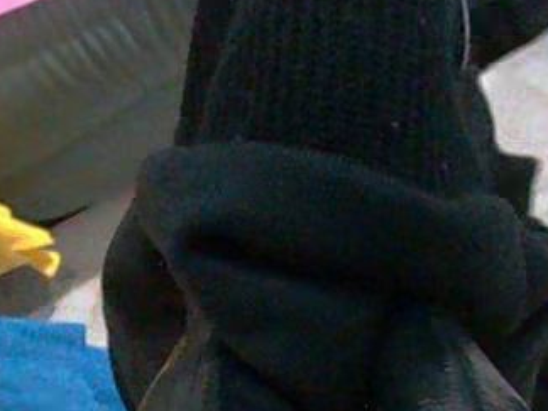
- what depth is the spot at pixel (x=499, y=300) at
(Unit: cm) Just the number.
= 7.8
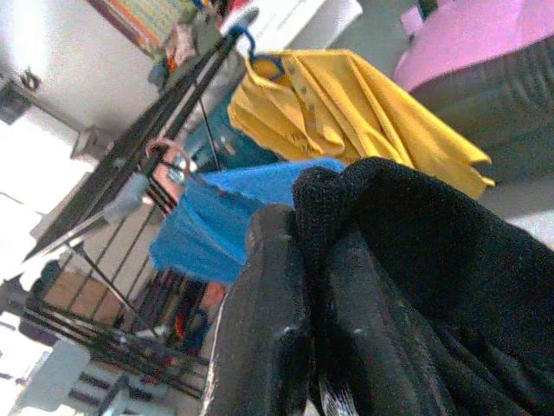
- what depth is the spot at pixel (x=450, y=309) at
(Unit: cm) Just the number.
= 10.8
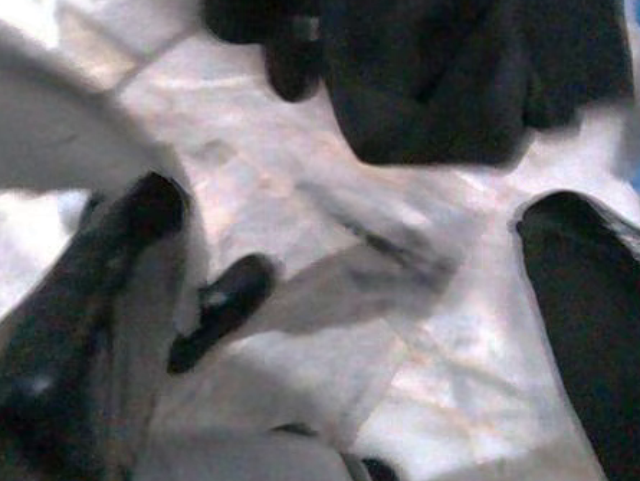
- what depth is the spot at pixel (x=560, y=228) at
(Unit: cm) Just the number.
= 8.9
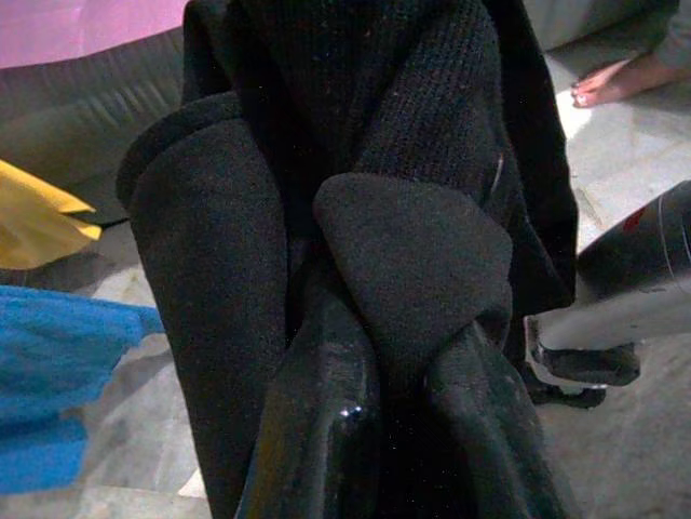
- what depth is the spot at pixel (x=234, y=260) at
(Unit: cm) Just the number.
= 9.5
